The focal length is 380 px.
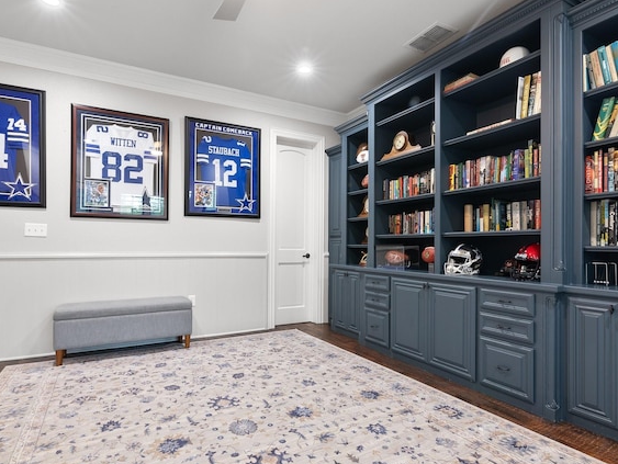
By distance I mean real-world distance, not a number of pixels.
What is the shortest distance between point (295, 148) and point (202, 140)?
1.32 meters

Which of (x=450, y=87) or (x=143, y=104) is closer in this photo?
(x=450, y=87)

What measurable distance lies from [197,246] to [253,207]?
81 cm

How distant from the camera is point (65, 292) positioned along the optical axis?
358 centimetres

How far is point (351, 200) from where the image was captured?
4726 millimetres

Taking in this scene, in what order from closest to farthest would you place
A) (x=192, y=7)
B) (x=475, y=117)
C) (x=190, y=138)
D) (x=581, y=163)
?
(x=581, y=163), (x=192, y=7), (x=475, y=117), (x=190, y=138)

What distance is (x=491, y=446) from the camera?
6.46 feet

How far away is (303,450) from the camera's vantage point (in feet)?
6.29

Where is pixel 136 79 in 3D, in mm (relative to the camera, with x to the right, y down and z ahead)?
(-1776, -1568, 3931)

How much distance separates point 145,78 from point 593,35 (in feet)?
12.5

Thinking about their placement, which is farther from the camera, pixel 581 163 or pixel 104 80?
pixel 104 80

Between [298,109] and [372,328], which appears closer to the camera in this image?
[372,328]

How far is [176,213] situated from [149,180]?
1.41ft

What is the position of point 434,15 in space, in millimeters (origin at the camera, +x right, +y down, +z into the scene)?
(959, -1657, 2974)

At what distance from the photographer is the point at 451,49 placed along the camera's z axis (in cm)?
311

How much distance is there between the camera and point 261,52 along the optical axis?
3543 millimetres

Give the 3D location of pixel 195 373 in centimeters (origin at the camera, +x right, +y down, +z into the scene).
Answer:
(-92, 115, 304)

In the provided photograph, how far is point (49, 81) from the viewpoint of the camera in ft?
11.7

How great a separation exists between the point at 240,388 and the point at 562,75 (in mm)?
2959

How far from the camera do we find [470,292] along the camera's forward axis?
9.30ft

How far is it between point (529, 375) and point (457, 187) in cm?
152

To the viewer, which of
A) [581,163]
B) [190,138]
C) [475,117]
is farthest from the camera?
[190,138]

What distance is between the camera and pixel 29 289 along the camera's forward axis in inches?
135
